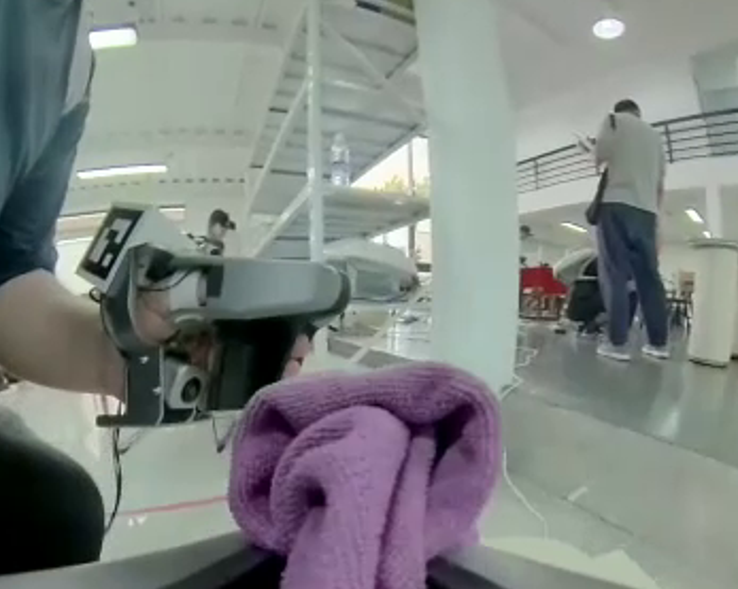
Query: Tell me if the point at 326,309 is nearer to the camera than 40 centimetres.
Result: yep
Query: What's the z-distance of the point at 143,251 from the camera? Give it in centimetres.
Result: 18.4 centimetres
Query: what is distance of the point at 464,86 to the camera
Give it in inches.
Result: 44.4 inches
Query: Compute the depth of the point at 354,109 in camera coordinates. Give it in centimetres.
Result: 138.0 centimetres
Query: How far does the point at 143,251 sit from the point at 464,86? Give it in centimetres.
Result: 130.1 centimetres
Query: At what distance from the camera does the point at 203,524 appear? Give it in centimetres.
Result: 72.9 centimetres
